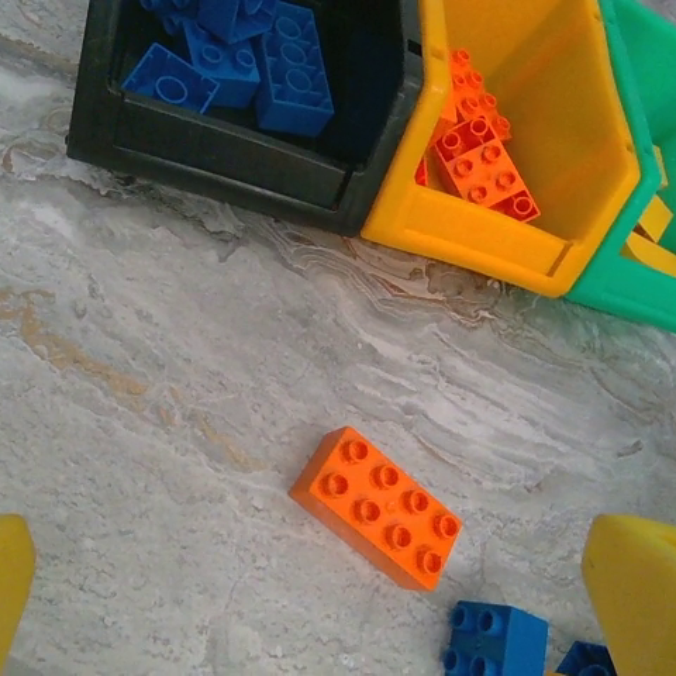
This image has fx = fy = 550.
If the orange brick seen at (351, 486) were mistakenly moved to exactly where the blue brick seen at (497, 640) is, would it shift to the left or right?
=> right
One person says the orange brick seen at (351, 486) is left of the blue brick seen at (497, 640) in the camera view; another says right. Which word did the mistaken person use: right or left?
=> right
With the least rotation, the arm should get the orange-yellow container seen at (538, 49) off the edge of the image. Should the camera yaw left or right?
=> left
